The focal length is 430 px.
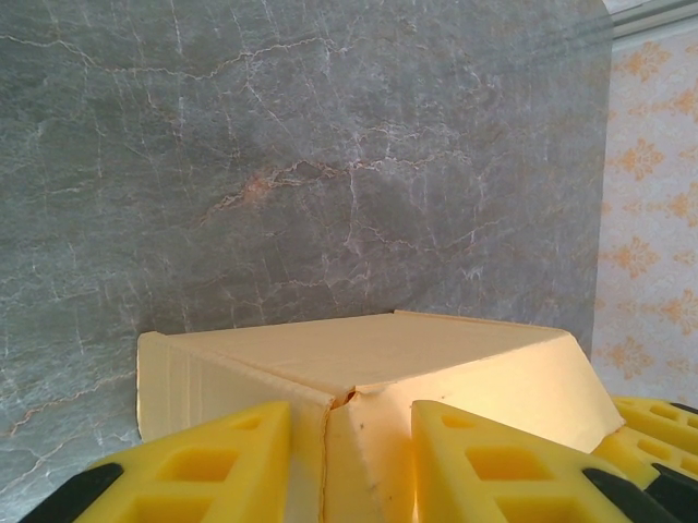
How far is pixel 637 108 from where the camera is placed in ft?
1.984

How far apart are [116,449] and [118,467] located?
108 mm

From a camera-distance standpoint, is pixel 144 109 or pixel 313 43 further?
pixel 313 43

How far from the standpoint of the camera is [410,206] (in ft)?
0.894

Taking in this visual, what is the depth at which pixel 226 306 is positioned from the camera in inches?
7.18

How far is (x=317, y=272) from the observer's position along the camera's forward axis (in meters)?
0.218

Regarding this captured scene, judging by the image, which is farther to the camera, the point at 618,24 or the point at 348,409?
the point at 618,24

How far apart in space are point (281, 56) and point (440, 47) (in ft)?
0.459

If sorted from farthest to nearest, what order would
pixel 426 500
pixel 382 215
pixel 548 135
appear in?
pixel 548 135
pixel 382 215
pixel 426 500

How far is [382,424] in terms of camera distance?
0.091 meters

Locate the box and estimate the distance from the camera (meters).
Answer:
[360, 353], 0.131 meters

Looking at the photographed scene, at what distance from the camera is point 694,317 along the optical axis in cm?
53.7

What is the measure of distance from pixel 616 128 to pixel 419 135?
501 millimetres

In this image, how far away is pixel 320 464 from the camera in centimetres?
8.7

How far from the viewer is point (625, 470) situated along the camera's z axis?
154mm

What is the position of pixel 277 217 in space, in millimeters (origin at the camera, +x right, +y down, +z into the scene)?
(-31, -21, 199)

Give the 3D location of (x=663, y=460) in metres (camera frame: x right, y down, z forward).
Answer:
(0.118, 0.073, 0.157)

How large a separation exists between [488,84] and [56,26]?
297mm
